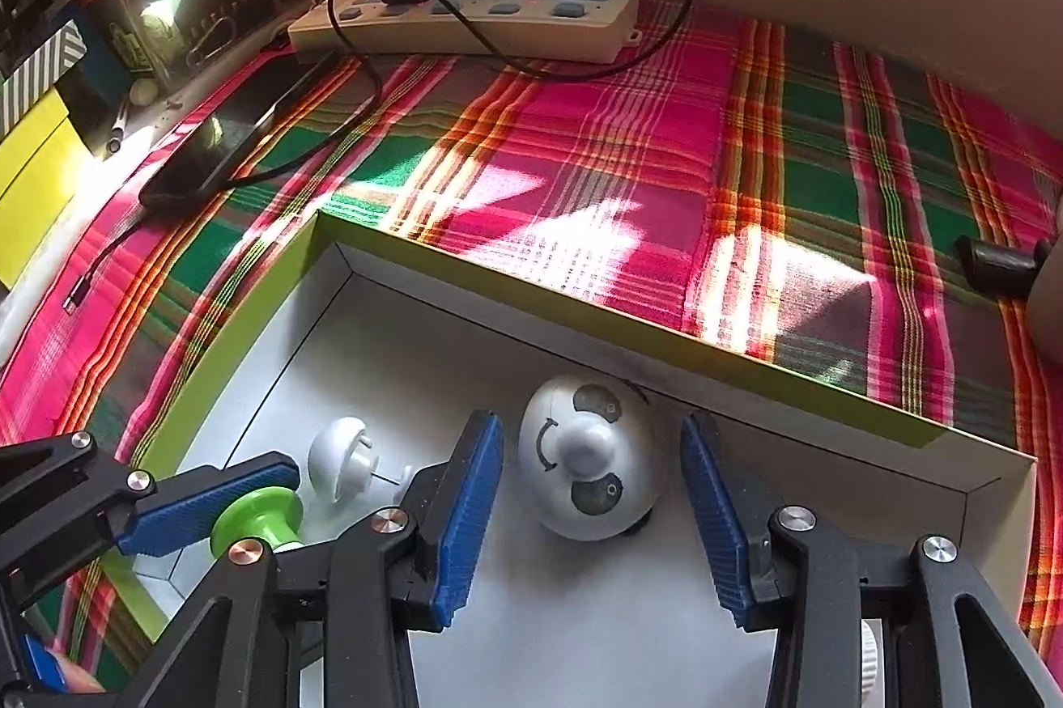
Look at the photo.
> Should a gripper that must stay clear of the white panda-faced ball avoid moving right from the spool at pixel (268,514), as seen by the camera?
Yes
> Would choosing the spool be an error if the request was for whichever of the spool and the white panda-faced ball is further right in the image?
Yes
